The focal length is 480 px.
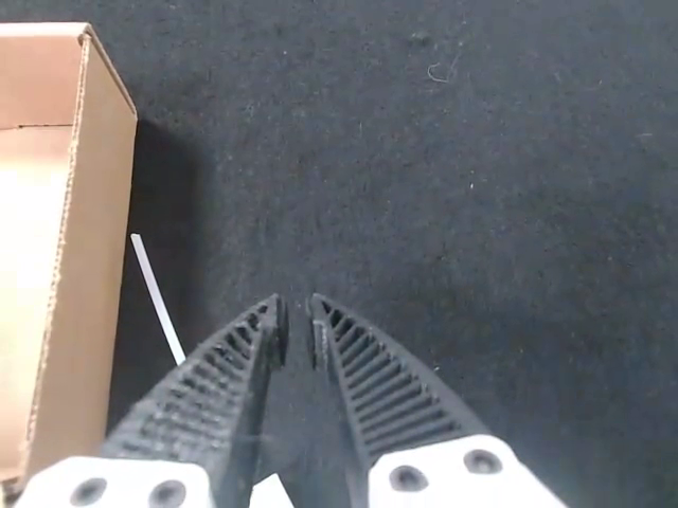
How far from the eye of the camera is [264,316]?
0.120m

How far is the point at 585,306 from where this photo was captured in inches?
7.46

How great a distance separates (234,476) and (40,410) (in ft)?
0.239

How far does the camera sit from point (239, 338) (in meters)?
0.112

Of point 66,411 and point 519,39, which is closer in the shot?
point 66,411

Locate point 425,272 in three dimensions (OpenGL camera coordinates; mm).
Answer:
(38, -10, -194)

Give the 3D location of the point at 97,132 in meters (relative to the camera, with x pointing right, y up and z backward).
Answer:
(-0.082, 0.041, -0.169)

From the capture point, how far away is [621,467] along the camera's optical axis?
0.168 m

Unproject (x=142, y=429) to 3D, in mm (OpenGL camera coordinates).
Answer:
(-34, -32, -86)

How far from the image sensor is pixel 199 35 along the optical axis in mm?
239

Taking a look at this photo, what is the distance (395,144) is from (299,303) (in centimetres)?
8.5

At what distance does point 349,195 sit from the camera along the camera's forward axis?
0.206 metres

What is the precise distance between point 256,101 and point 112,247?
9.4 cm

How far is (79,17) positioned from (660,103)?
11.29 inches

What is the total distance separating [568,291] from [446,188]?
0.064 m

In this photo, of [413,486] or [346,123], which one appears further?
[346,123]

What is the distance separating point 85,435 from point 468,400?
0.427 feet

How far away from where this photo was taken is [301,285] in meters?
0.191

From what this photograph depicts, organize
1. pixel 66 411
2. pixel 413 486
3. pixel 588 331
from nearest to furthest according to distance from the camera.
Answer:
pixel 413 486 < pixel 66 411 < pixel 588 331

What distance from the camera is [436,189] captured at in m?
0.208

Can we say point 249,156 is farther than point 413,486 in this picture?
Yes

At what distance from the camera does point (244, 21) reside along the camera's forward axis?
242mm

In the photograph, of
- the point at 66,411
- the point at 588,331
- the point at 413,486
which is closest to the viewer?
the point at 413,486
